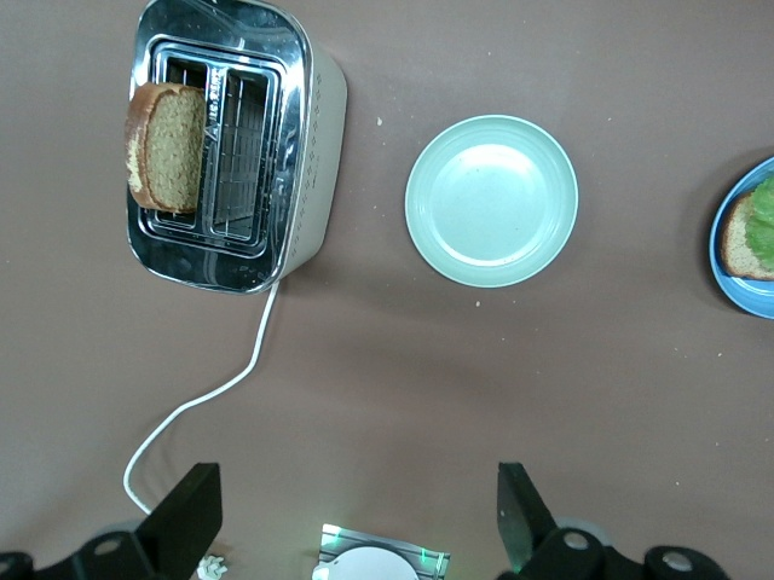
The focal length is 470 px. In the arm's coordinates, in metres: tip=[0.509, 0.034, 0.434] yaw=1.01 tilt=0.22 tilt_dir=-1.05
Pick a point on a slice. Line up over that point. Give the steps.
Slice: at (165, 120)
Going straight down, the gripper lands at: (418, 249)
Offset right in the picture ≈ -0.192 m
Offset up in the picture ≈ 0.139 m
Picture right, in the arm's axes = (cos(yaw), sin(yaw)) = (cos(1.01), sin(1.01)) = (0.532, 0.847)
Picture up, in the arm's axes = (-sin(yaw), cos(yaw)) = (-0.847, 0.532)
Move = offset right × picture right + offset up × picture up = -0.192 × (0.532, 0.847) + 0.139 × (-0.847, 0.532) = (-0.220, -0.089) m
Goal = tip + move = (0.509, 0.034) + (-0.220, -0.089) = (0.289, -0.055) m
Distance to move = √((-0.220)² + (-0.089)²) = 0.237 m
Already lined up (within 0.02 m)? 0.237 ≥ 0.02, so no
